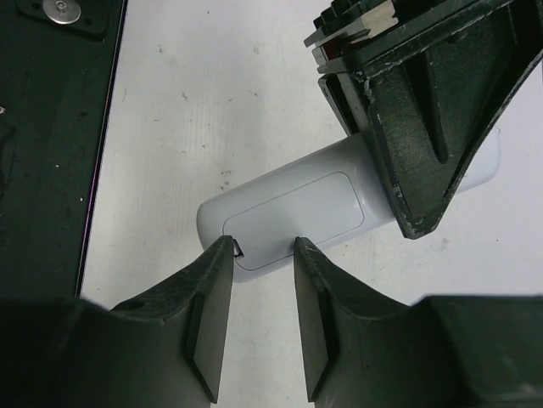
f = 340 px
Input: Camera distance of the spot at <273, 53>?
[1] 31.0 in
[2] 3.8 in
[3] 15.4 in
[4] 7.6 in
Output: [3]
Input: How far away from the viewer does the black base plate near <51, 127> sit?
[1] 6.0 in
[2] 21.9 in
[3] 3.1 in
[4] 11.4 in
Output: [4]
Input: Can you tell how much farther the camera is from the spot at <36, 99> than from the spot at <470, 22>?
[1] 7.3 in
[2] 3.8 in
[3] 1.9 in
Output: [1]
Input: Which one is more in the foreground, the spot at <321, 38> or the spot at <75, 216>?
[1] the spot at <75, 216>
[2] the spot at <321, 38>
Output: [2]
